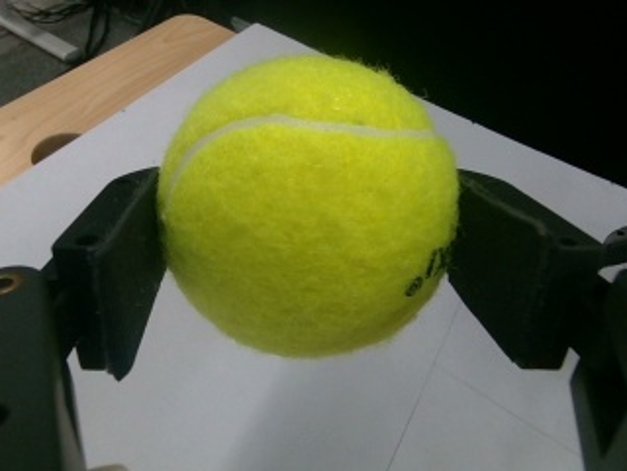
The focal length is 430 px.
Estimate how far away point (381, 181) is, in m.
0.082
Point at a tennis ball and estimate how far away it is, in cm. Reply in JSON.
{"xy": [308, 181], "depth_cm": 8.0}
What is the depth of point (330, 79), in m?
0.087
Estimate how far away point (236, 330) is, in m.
0.099
